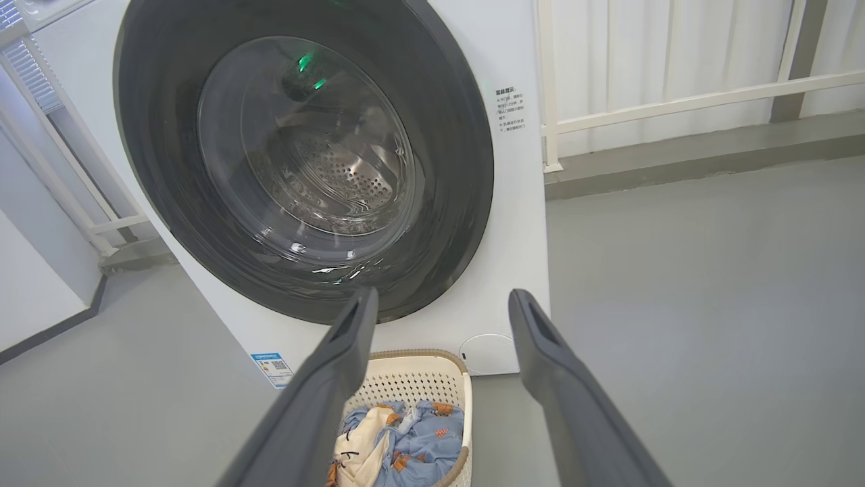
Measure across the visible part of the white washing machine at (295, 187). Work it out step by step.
Physical span ≈ 55.8 cm
Edges: (135, 195), (542, 177)
Span in pixels = √((542 − 135)² + (195 − 177)²) = 407 px
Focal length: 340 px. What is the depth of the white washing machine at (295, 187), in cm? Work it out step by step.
Depth = focal length × physical span / span in pixels = 340 × 55.8 / 407 = 46.6 cm
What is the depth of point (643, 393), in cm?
52.9
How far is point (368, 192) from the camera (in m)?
0.499
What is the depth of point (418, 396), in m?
0.582
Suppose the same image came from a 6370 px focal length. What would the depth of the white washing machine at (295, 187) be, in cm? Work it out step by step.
Depth = focal length × physical span / span in pixels = 6370 × 55.8 / 407 = 873.3 cm
